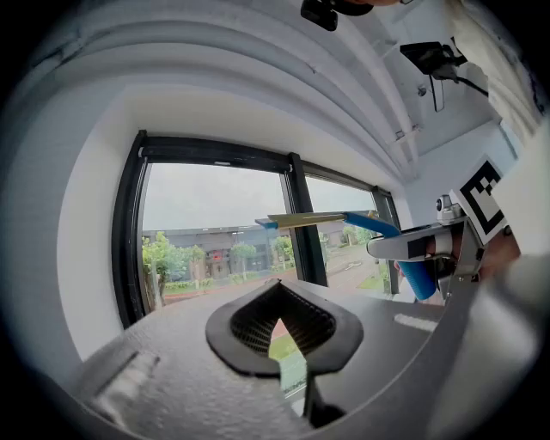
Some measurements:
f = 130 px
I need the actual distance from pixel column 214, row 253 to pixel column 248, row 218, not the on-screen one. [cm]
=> Just about 26.0 cm.
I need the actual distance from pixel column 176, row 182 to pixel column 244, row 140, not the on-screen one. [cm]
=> Just about 43.3 cm.
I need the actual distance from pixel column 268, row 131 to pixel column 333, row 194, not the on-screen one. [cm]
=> Just about 82.3 cm.
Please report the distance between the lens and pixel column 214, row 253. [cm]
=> Around 58.9 cm.
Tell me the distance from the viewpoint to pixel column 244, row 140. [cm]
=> It's 66.7 cm away.
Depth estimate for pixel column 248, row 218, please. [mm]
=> Pixel column 248, row 218 sits about 713 mm away.
